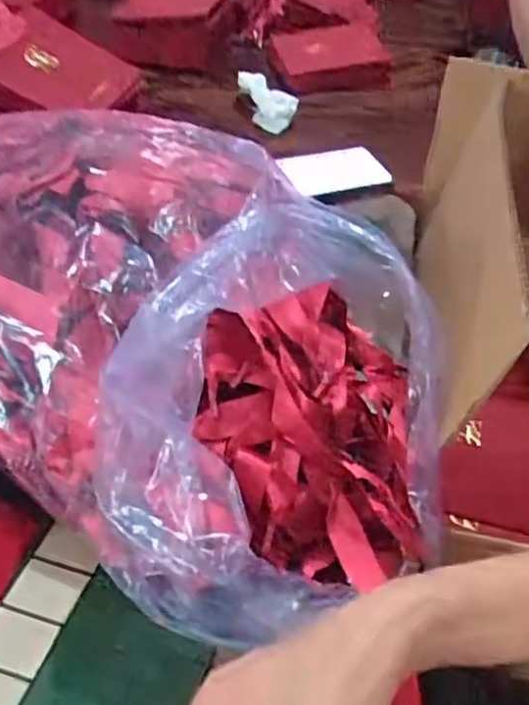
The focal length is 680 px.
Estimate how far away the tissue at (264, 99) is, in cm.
85.9
